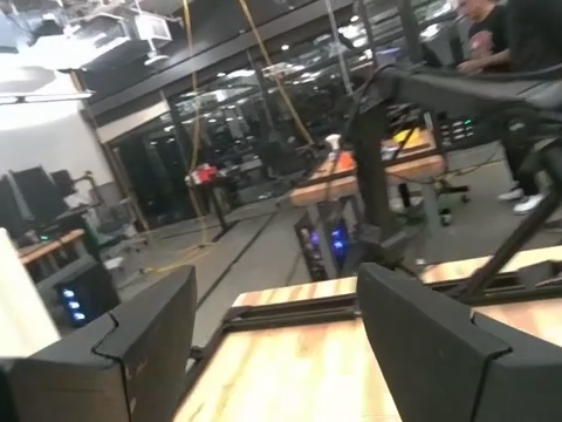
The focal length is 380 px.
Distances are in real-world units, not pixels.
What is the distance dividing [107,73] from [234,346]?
5.55 meters

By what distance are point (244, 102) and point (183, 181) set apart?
55.08 inches

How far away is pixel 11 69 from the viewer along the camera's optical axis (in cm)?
435.4

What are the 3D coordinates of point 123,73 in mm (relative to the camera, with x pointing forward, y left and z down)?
(5229, 2249, -1965)

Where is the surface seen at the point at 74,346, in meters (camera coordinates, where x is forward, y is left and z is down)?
(0.058, 0.033, 0.022)

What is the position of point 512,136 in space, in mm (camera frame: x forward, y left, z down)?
(434, -250, -81)

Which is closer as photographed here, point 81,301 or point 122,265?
point 81,301

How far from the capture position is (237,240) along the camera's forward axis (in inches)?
179.65

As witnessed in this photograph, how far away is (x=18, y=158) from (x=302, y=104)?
11.969 feet

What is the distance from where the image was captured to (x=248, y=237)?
177.85 inches

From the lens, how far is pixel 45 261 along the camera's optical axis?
11.416ft

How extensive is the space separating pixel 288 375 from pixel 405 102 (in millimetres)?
489

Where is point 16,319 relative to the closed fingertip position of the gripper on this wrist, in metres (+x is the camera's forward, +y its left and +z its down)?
(0.141, 0.187, 0.057)

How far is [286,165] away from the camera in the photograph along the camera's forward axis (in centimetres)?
509.1

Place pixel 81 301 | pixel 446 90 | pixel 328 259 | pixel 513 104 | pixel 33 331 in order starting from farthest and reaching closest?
1. pixel 81 301
2. pixel 328 259
3. pixel 446 90
4. pixel 513 104
5. pixel 33 331

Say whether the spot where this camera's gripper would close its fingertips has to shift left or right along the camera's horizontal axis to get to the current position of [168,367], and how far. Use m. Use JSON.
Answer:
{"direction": "left", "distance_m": 0.024}

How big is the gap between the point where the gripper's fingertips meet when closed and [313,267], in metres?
2.69

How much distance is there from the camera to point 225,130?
517.0 centimetres

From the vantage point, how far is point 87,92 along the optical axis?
5.35m

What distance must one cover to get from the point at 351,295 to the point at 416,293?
789mm

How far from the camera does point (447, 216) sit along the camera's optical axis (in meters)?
3.23

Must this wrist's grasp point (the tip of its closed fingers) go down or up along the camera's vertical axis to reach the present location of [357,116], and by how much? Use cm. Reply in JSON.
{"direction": "up", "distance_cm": 16.6}

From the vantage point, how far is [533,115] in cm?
41.5

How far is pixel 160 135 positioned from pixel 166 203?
983 millimetres

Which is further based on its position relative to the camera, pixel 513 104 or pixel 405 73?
pixel 405 73

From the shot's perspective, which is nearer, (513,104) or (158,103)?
(513,104)

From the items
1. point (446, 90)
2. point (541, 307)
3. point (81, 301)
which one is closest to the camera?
point (446, 90)
